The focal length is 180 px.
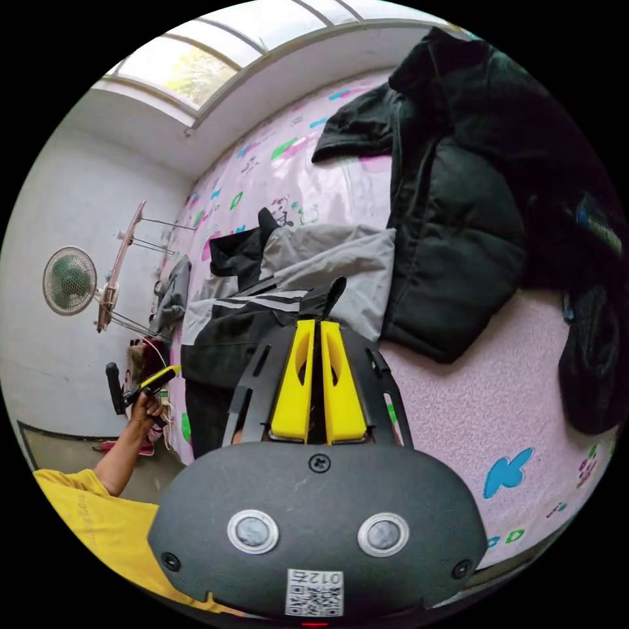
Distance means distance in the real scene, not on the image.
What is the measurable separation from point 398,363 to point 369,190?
0.409 meters

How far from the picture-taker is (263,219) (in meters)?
0.442

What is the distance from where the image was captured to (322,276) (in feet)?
1.180

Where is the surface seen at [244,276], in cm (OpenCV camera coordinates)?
(-21.3, -13.3, 50.8)

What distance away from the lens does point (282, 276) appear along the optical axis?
40.6cm

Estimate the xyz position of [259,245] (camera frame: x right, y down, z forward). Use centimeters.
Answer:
(-16.9, -22.8, 50.9)

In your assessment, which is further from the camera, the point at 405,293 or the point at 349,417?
the point at 405,293

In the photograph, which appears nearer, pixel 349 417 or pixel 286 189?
pixel 349 417

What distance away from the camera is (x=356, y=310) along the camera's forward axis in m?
0.294

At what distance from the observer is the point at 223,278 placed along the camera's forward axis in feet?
1.739

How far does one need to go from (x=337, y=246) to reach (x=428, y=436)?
38.3 centimetres

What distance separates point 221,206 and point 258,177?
321mm

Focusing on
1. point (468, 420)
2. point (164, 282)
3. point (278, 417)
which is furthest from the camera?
point (164, 282)

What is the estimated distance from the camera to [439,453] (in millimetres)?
215

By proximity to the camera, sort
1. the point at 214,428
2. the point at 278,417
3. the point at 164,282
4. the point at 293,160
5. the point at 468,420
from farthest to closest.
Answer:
the point at 164,282 > the point at 293,160 > the point at 214,428 > the point at 468,420 > the point at 278,417

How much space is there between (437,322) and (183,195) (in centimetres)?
278.6

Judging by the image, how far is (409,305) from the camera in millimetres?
270

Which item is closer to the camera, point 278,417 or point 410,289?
point 278,417

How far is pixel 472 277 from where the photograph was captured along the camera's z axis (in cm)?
20.0

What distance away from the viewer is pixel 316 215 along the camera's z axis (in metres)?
0.452

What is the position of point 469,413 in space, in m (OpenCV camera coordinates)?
(0.242, 0.146, 0.205)

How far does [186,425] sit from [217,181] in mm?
1704

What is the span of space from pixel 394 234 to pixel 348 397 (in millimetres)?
320
